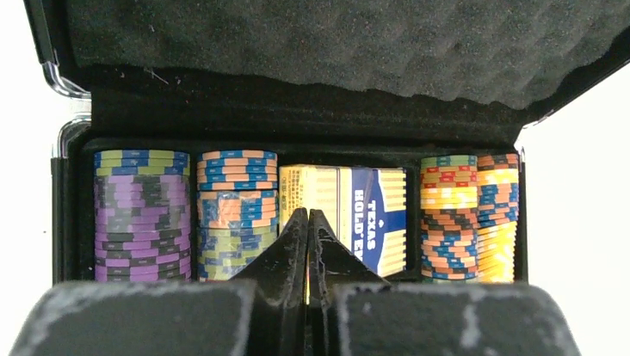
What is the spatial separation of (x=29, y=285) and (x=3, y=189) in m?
0.04

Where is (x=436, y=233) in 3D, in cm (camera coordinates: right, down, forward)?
(7.8, 3.6, 23.8)

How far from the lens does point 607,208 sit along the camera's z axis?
1.326 ft

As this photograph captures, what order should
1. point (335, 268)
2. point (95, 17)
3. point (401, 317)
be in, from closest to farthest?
point (401, 317)
point (335, 268)
point (95, 17)

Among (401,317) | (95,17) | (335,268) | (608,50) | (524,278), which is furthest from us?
(524,278)

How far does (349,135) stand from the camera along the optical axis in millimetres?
208

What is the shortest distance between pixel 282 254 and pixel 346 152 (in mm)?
113

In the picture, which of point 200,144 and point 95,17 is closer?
point 95,17

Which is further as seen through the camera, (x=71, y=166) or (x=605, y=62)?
(x=605, y=62)

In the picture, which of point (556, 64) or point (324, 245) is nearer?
point (324, 245)

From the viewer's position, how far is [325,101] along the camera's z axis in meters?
0.20

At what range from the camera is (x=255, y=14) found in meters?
0.15

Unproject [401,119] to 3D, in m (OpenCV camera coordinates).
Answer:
(0.051, -0.034, 0.218)

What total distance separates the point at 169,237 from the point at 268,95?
80 mm

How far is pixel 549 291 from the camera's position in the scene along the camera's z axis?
1.170 feet

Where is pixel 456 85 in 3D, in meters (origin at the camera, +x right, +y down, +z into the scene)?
(0.087, -0.057, 0.226)

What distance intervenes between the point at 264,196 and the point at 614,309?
0.45m

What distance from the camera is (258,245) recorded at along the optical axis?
0.564 feet

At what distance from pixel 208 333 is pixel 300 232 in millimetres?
82

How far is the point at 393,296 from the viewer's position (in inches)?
1.33

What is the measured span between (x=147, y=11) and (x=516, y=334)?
15.1cm

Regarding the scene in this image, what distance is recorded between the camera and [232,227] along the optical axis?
0.17 meters

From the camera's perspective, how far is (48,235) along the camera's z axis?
17.3 centimetres
